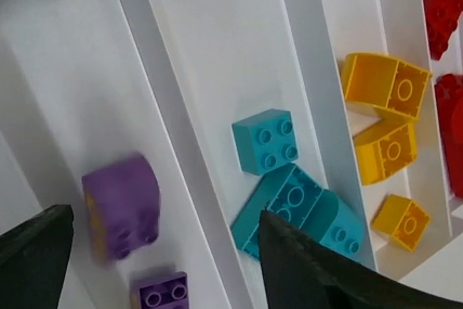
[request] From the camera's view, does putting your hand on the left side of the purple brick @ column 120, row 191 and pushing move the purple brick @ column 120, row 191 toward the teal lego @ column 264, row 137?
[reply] yes
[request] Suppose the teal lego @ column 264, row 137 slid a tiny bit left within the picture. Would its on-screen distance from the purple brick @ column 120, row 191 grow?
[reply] no
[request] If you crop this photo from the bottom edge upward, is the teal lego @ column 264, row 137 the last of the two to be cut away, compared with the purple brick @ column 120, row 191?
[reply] yes
